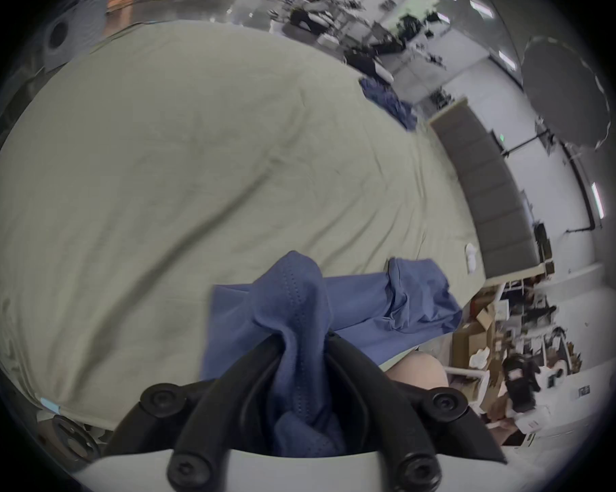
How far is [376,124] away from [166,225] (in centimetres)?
63.2

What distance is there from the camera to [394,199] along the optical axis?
41.5cm

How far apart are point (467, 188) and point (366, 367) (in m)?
1.285

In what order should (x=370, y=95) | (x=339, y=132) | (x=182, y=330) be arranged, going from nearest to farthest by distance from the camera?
(x=182, y=330) < (x=339, y=132) < (x=370, y=95)

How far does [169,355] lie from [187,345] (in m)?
0.026

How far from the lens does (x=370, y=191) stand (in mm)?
373

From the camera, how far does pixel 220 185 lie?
0.227 metres

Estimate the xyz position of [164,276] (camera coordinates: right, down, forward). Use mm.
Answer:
(-155, 34, 170)

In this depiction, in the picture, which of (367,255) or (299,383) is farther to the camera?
(367,255)

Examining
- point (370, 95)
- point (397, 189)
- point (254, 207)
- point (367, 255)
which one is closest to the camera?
point (254, 207)

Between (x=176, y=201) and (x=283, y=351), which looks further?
(x=176, y=201)

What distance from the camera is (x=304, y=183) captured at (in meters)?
0.295

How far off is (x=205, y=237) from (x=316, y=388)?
19.4cm

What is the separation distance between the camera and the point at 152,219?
0.176 m

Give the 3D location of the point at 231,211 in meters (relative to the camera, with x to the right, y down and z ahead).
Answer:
(-0.096, -0.043, 0.226)

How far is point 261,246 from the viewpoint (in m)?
0.234

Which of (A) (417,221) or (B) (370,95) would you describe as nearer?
(A) (417,221)

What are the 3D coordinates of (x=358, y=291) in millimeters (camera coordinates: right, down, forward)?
(75, 68, 273)

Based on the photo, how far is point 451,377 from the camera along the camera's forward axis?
1.210m

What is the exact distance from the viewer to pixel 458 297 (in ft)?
1.635

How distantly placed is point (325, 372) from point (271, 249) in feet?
0.588

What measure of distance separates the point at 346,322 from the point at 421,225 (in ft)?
1.169

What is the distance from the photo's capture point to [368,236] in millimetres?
332
